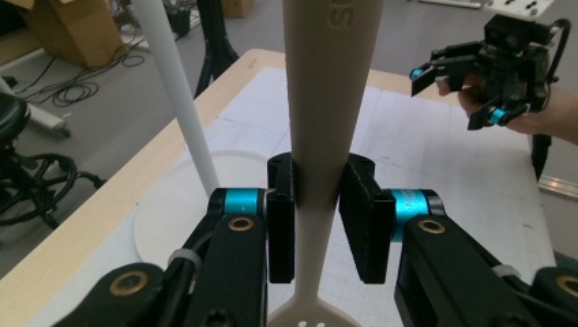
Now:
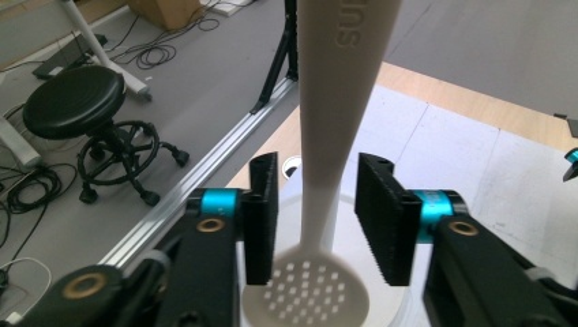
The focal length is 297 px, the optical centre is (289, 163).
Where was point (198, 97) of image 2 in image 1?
[123, 128]
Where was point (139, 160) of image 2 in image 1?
[54, 195]
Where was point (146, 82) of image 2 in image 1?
[63, 118]
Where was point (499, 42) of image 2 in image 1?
[401, 58]
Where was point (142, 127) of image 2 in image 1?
[57, 160]
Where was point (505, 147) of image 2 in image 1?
[386, 102]
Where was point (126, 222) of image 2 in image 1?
hidden
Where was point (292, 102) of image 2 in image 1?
hidden
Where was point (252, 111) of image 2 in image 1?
hidden
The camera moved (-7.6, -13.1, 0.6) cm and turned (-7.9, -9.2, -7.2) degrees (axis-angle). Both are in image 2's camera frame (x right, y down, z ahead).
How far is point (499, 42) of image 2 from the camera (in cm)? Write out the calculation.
In image 1: (401, 58)
Lens distortion: small
Corrected for the turn = (401, 58) rotated by (7.9, 9.2, 7.2) degrees = (486, 19)
Disparity in y = 19 - 42 = -23 px
Pixels from centre = 19 - 163 = -144 px
Depth = (focal length × move down - pixels from centre × move ahead) / disparity = (297 × (-13.1) - (-144) × 0.6) / (-23) = (-3890.7 - (-86.4)) / (-23) = -3804.3 / (-23) = 165.4 cm
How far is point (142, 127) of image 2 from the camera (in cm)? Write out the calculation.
In image 1: (57, 160)
Lens distortion: small
Corrected for the turn = (57, 160) rotated by (7.9, 9.2, 7.2) degrees = (127, 97)
Disparity in y = 97 - 127 = -30 px
Pixels from centre = 97 - 163 = -66 px
Depth = (focal length × move down - pixels from centre × move ahead) / disparity = (297 × (-13.1) - (-66) × 0.6) / (-30) = (-3890.7 - (-39.6)) / (-30) = -3851.1 / (-30) = 128.4 cm
